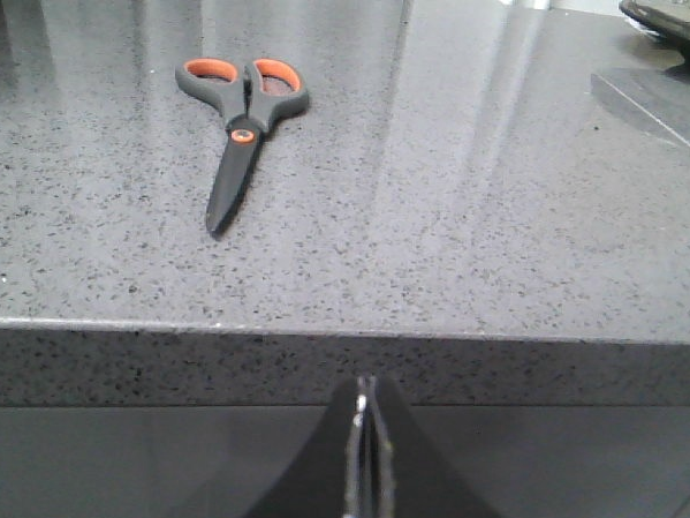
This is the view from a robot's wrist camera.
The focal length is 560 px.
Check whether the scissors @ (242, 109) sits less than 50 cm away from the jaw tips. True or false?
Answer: True.
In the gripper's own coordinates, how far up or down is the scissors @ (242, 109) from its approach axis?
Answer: 4.2 cm up.
